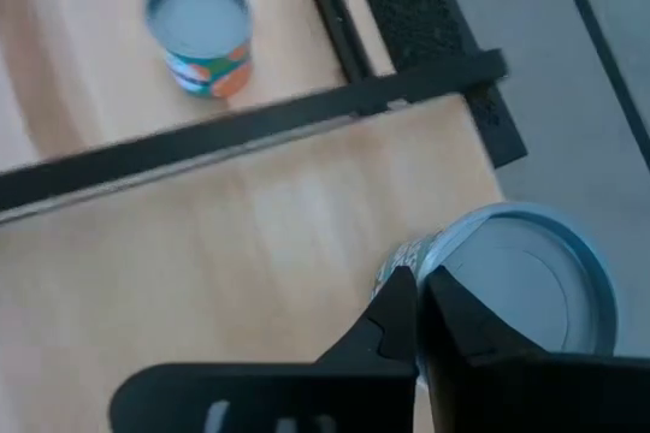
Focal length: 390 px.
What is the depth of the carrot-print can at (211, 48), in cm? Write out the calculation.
True span ~ 5.2 cm
Edges: (164, 48), (249, 48)
Span in the image = 249 - 164 = 85 px
Distance from the camera = focal length * true span / span in the image = 390 * 5.2 / 85 = 23.9 cm
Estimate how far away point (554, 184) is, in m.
1.21
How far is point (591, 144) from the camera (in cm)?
126.1
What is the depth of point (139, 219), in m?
0.27
